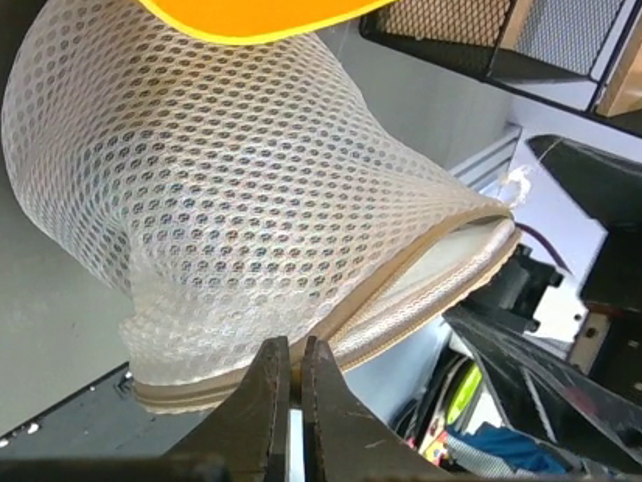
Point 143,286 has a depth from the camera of 18.1 centimeters.
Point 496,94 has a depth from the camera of 70.9 centimeters.
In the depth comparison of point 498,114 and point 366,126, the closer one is point 366,126.
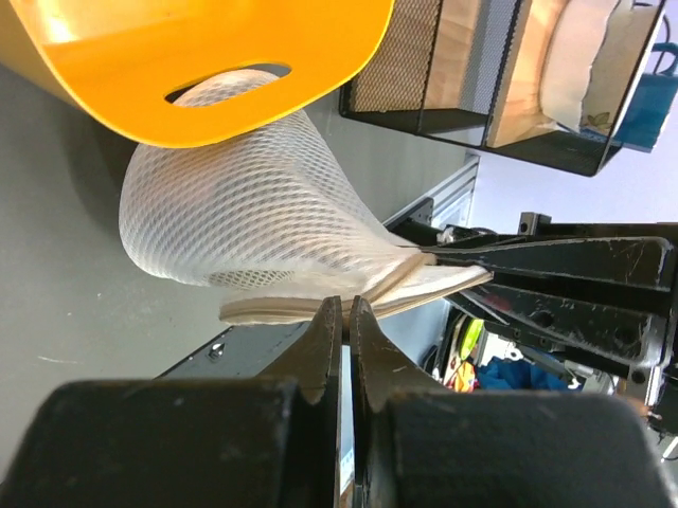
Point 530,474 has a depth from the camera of 3.0 centimeters.
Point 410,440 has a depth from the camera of 3.2 centimeters.
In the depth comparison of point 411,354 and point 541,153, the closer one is point 541,153.
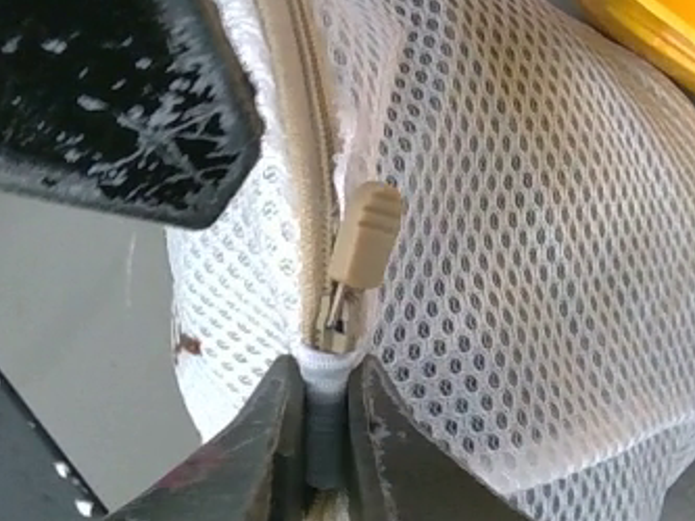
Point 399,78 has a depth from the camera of 17.0 centimeters.
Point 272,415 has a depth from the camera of 11.1 centimeters.
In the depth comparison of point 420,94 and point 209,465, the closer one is point 209,465.
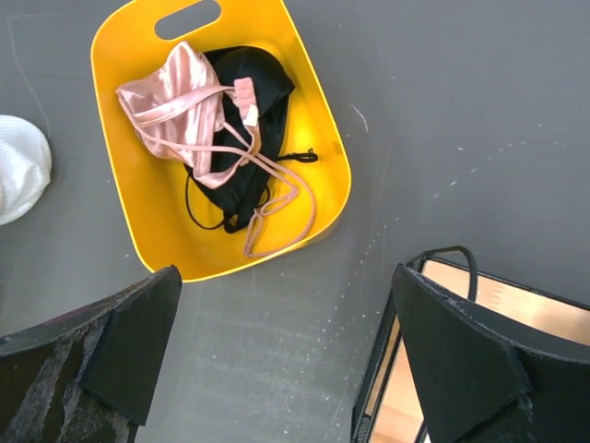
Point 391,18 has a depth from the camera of 46.0 centimeters.
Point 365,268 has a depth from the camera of 40.5 centimeters.
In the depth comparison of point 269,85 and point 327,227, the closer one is point 327,227.
